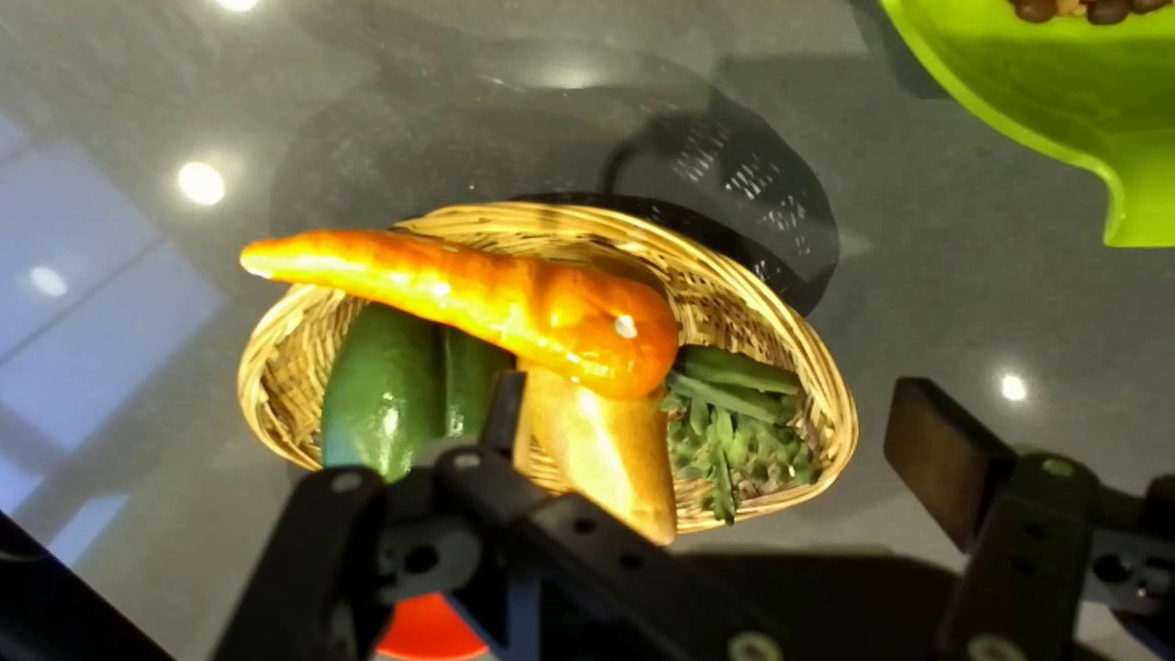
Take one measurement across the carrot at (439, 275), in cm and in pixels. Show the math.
Physical size ≈ 12.1 cm
Edges: (311, 231), (673, 357)
Size in pixels = √((673 - 311)² + (357 - 231)²) = 383 px
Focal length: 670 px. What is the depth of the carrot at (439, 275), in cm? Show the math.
Distance from the camera = focal length × physical size / size in pixels = 670 × 12.1 / 383 = 21.2 cm
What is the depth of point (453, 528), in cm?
11.0
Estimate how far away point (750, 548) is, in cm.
40.5
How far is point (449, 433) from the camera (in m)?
0.257
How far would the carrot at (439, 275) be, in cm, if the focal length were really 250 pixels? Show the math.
Distance from the camera = focal length × physical size / size in pixels = 250 × 12.1 / 383 = 7.9 cm
